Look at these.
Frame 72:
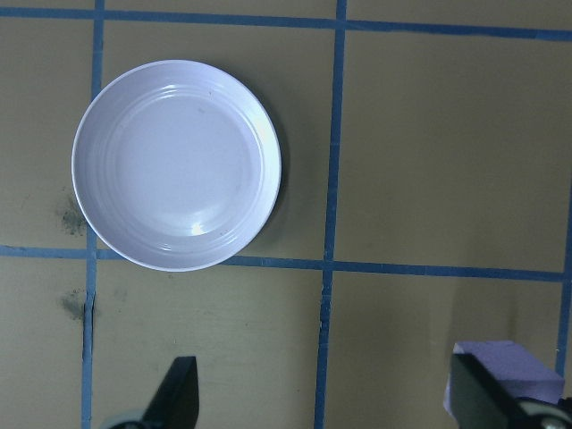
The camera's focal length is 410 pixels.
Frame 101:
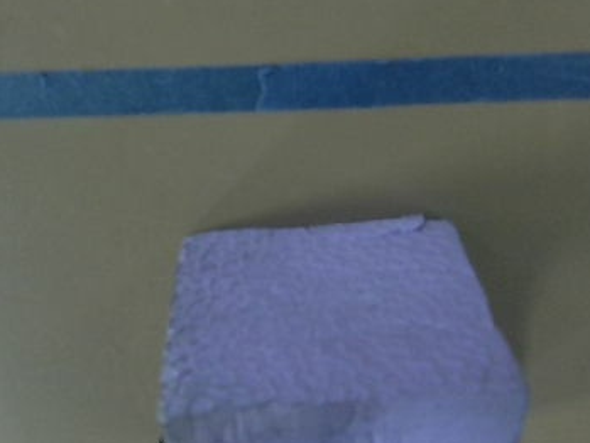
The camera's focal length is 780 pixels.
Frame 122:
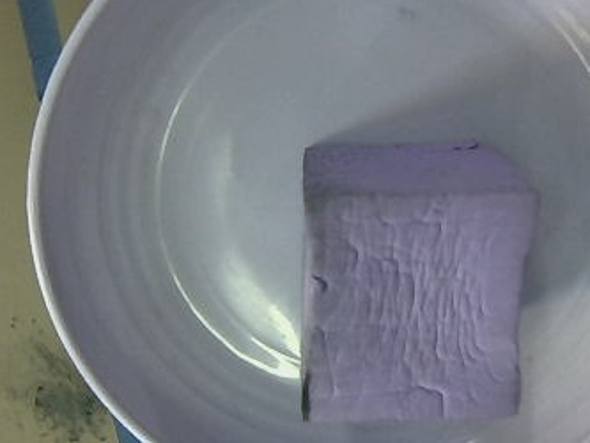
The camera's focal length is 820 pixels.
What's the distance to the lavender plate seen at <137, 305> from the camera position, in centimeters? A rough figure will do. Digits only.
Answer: 26
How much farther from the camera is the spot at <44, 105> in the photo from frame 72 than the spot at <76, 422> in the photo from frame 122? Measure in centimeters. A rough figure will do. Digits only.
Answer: 13
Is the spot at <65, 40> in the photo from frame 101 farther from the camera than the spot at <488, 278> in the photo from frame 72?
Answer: no
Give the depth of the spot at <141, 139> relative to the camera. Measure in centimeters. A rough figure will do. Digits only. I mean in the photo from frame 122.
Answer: 24
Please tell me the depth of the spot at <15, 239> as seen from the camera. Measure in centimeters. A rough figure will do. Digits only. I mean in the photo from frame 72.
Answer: 42
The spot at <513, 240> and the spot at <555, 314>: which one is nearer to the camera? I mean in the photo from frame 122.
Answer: spot at <513, 240>
